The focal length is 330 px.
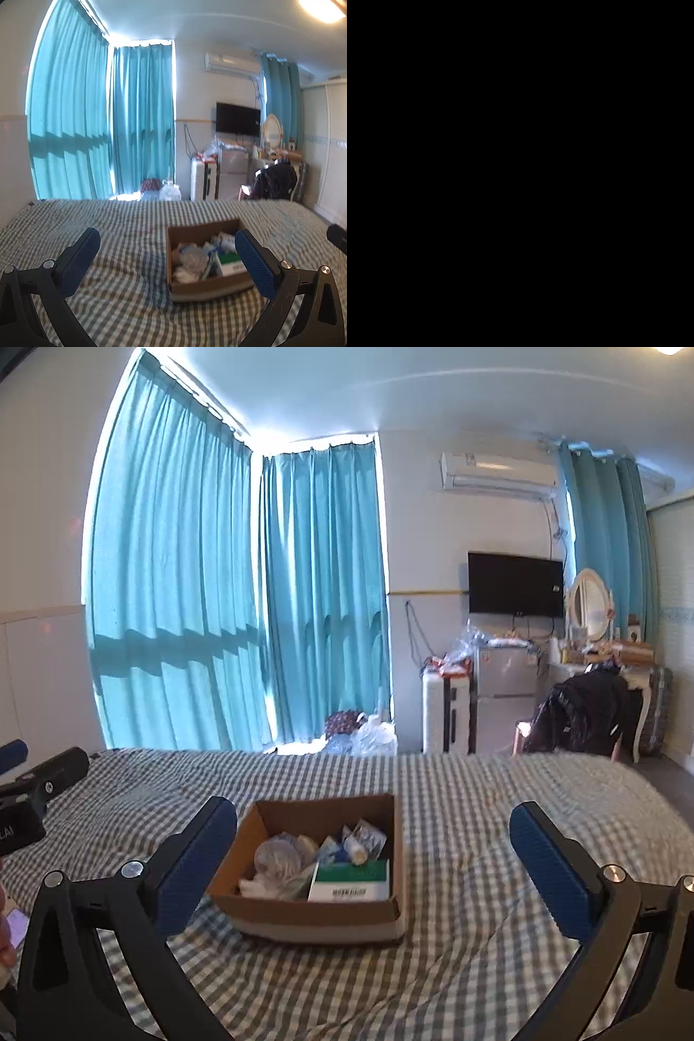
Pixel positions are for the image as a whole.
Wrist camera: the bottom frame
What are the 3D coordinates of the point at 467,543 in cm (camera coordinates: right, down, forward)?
(81.4, -105.5, 201.4)

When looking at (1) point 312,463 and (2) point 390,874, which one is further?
(1) point 312,463

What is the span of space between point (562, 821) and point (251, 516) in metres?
2.543

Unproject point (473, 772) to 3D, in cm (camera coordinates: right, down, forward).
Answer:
(26.7, 16.7, 64.9)

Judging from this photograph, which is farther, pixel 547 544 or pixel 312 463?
pixel 312 463

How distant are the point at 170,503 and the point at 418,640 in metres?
1.778

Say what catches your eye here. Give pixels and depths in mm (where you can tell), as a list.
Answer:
- bed stand teal curtains [187,587]: 1454 mm
- white tube [357,846]: 366 mm
- clear plastic bottle [275,855]
- white suitcase [444,712]: 1888 mm
- grey checked sheet [481,827]: 489 mm
- dark jacket [584,714]: 1067 mm

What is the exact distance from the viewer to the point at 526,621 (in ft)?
6.693

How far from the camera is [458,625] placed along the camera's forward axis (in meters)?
2.150

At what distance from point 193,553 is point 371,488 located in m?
1.420

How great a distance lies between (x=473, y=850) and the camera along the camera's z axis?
0.440 m

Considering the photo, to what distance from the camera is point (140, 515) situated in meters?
1.061

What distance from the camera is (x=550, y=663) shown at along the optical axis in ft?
6.376

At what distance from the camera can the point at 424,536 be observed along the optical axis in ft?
6.791

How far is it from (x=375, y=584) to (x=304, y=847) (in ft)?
7.019

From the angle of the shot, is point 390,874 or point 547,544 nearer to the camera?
point 390,874

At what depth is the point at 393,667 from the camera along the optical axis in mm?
2315

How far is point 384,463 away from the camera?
199.9 centimetres
